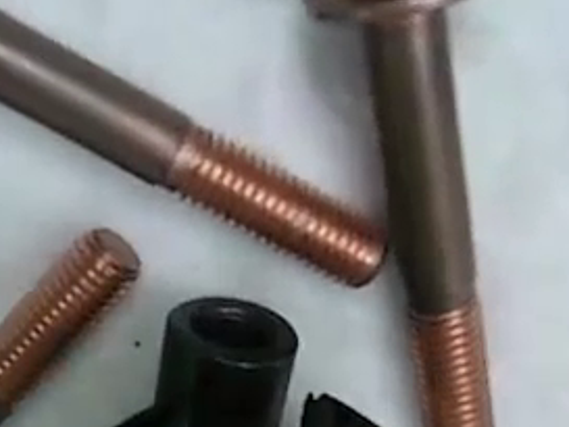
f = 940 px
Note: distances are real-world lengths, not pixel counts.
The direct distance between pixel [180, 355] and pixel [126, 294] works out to 23mm.
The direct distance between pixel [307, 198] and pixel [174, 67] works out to 25mm.
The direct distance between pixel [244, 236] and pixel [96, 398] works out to 37mm.
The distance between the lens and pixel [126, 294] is 139mm.
